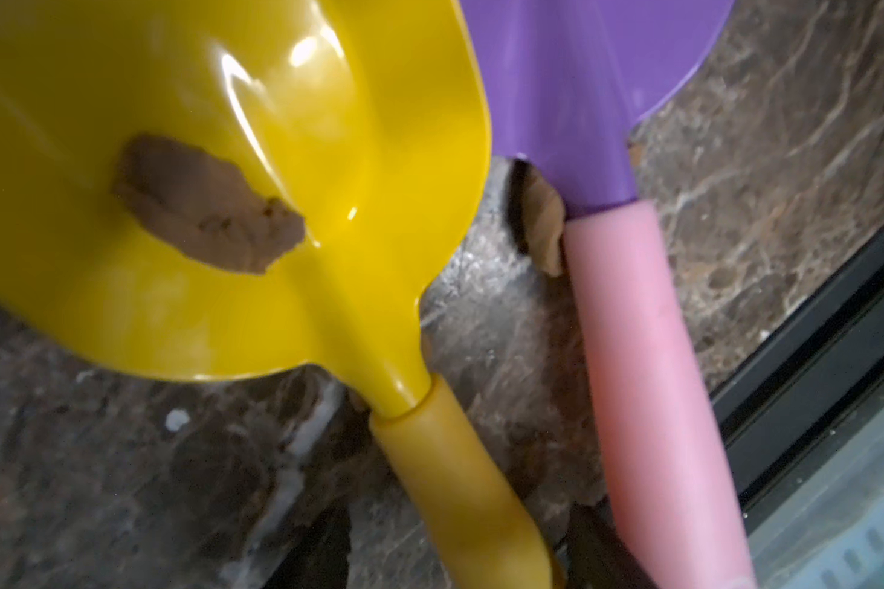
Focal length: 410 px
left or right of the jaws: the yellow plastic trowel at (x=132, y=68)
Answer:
Hmm, left.
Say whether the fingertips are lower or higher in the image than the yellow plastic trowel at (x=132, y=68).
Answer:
In the image, the fingertips appear lower than the yellow plastic trowel at (x=132, y=68).
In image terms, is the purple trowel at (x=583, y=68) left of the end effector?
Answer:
No
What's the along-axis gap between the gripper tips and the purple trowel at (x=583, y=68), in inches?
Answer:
The purple trowel at (x=583, y=68) is 0.8 in ahead.
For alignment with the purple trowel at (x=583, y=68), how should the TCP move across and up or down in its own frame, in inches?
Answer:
It's 0.9 in to the right and 3.5 in up.
